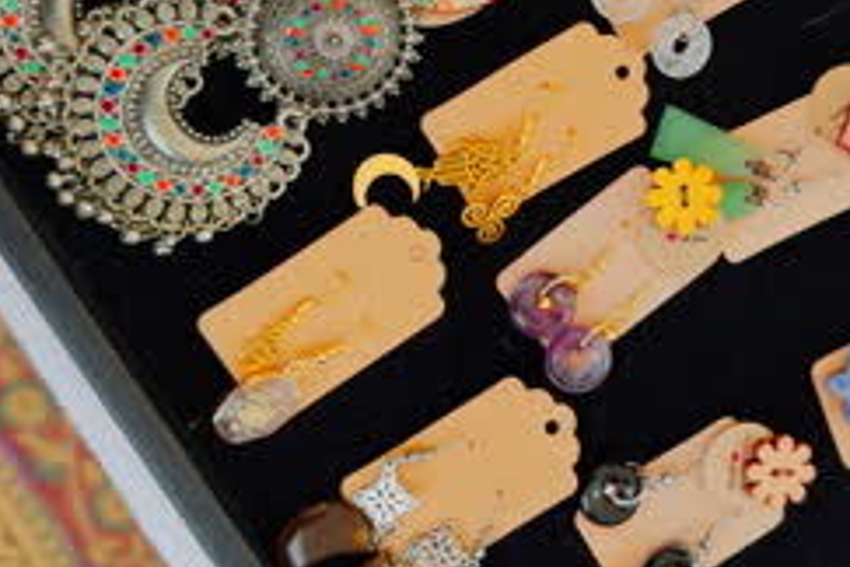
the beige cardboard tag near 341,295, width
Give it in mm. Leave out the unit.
33

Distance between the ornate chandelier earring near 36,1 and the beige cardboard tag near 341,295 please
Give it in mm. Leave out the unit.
101

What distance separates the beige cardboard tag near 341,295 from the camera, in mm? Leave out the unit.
518

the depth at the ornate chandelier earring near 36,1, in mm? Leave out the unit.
486

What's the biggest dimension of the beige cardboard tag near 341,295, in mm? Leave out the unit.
60

